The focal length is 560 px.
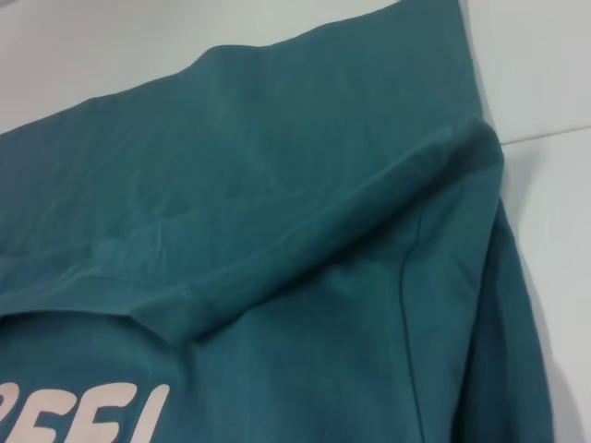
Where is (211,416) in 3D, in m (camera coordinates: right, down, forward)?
(-0.043, 0.092, 0.268)

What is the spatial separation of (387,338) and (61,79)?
0.541 metres

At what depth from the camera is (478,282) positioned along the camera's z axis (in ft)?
0.851

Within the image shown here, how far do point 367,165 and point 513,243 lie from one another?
0.107 m

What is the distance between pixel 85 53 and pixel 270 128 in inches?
14.61

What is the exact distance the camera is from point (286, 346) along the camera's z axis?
276mm

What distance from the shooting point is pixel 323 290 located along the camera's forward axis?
0.293 m

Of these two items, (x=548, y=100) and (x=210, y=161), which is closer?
(x=548, y=100)

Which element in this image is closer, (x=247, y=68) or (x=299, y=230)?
(x=299, y=230)

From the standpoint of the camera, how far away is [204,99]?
1.580ft

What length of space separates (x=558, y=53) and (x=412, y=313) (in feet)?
0.664

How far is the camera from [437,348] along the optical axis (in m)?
0.244

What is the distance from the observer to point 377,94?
39.2 centimetres

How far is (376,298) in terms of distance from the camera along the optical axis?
276mm

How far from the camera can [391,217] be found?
0.308 m

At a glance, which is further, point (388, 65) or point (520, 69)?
point (388, 65)

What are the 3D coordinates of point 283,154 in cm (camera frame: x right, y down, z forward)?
(-1.2, -4.8, 38.7)

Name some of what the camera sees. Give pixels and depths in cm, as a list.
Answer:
- knit fabric (278,232): 33.7 cm
